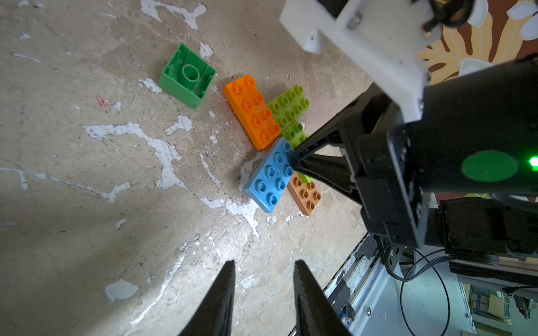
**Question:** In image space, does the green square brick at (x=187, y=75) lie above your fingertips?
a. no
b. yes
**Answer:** b

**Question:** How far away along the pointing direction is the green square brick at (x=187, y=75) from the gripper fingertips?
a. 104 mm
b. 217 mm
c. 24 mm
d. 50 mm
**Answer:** a

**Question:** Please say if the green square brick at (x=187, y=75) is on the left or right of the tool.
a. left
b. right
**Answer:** a

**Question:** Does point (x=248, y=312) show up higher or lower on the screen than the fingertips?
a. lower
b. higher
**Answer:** a

